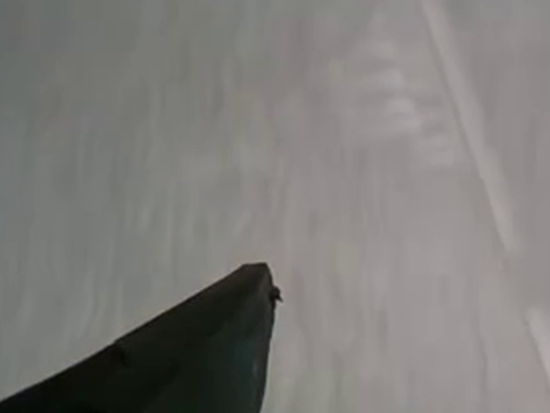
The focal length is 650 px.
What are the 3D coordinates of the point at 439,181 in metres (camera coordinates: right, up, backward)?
(0.059, 0.009, -0.225)

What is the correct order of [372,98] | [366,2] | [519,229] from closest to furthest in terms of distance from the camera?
[519,229] → [372,98] → [366,2]

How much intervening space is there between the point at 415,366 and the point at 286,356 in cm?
4.1

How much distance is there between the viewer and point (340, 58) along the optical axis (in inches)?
10.04

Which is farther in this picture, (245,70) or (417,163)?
(245,70)

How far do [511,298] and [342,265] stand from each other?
0.187ft

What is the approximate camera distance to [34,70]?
0.279 meters

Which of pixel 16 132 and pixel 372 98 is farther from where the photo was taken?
pixel 16 132

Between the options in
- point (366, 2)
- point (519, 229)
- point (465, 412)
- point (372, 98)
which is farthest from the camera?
point (366, 2)

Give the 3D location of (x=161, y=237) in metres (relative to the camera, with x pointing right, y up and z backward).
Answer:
(-0.038, -0.011, -0.236)

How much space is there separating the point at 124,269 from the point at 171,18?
0.360 feet

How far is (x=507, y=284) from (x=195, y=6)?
0.172 meters

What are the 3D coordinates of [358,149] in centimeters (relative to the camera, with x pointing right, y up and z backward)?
(3.1, 2.1, -23.6)

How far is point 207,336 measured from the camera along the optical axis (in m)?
0.079

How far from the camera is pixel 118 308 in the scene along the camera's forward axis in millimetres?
227

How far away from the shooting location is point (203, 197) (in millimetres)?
240

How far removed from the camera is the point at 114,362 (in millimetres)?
74

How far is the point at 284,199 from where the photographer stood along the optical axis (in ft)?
0.765

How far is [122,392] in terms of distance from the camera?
0.067m

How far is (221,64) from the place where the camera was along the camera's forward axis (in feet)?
0.867

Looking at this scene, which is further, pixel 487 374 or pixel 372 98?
pixel 372 98

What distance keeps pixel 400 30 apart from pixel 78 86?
5.11 inches
